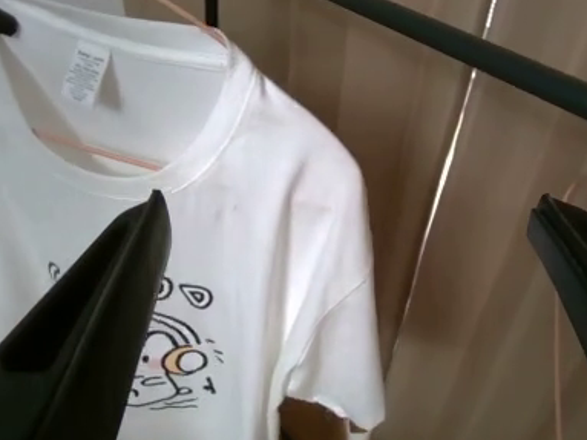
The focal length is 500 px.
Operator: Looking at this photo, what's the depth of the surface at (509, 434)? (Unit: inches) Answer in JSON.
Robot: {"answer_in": 37.1}
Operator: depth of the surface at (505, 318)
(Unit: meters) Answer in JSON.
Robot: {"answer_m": 0.812}
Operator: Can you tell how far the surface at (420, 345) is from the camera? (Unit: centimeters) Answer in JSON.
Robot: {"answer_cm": 103.1}
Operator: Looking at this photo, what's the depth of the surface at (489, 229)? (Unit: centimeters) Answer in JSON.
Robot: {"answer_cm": 75.1}
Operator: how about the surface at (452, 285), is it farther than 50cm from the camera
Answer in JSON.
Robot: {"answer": true}
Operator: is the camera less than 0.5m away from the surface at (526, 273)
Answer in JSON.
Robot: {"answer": false}
